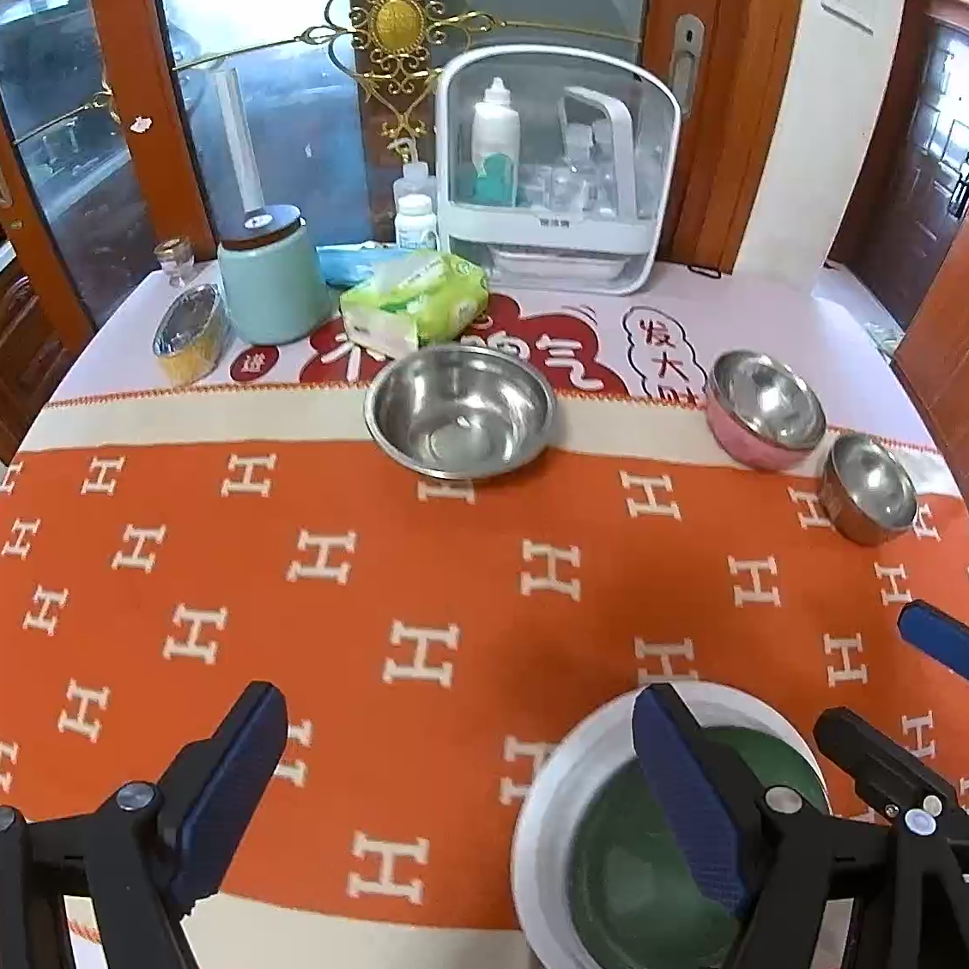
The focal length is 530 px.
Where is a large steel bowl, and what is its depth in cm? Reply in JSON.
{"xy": [462, 412], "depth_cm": 46.5}
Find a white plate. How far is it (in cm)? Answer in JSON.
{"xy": [539, 837], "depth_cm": 28.0}
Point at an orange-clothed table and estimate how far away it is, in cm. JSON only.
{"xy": [286, 571], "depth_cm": 39.0}
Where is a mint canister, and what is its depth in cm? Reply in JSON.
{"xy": [270, 275], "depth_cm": 45.6}
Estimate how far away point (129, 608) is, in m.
0.373
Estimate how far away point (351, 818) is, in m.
0.301
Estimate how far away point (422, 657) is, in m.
0.356
